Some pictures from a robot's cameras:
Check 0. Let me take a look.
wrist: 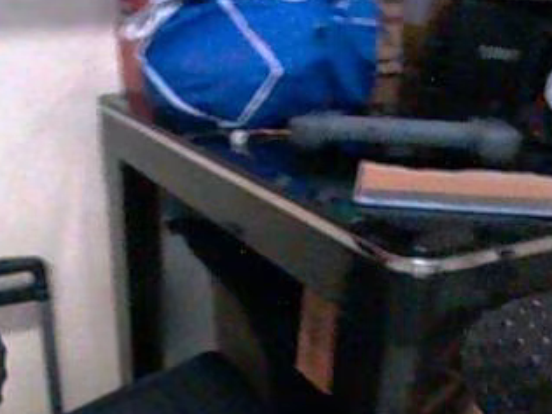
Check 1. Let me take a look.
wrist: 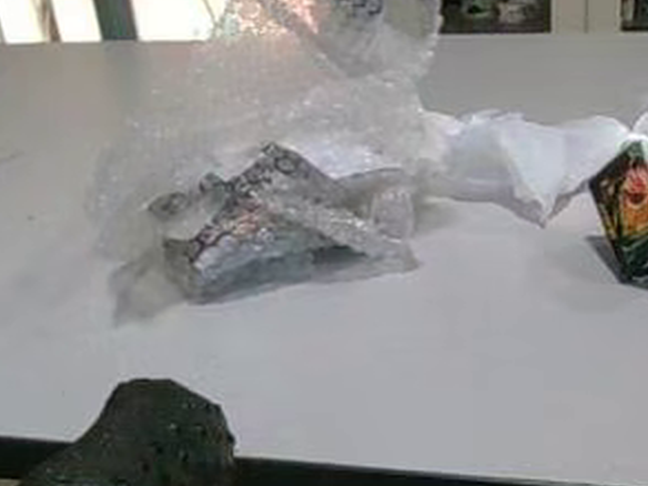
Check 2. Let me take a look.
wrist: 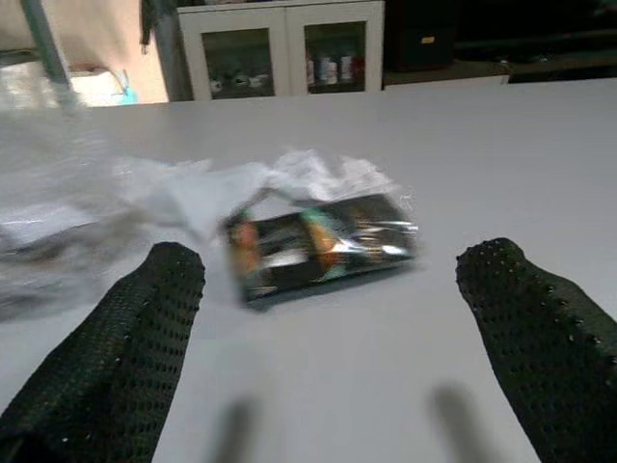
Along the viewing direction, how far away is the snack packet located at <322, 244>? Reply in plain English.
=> Roughly 203 millimetres from the viewpoint.
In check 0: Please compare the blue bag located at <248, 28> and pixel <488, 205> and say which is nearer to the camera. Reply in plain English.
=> Going with pixel <488, 205>.
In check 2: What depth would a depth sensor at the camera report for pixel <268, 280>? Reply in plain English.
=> It's 196 millimetres away.
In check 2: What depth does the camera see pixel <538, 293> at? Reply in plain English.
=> The camera is 74 millimetres from pixel <538, 293>.
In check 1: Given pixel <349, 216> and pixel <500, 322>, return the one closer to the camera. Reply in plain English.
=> Pixel <500, 322>.
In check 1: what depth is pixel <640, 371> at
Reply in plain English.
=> Depth: 249 millimetres.
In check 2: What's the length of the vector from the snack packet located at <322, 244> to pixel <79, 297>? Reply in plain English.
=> Approximately 134 millimetres.
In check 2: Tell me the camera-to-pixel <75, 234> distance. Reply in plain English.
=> Roughly 220 millimetres.
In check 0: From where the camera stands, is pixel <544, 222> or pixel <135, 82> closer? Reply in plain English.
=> Pixel <544, 222>, it seems.
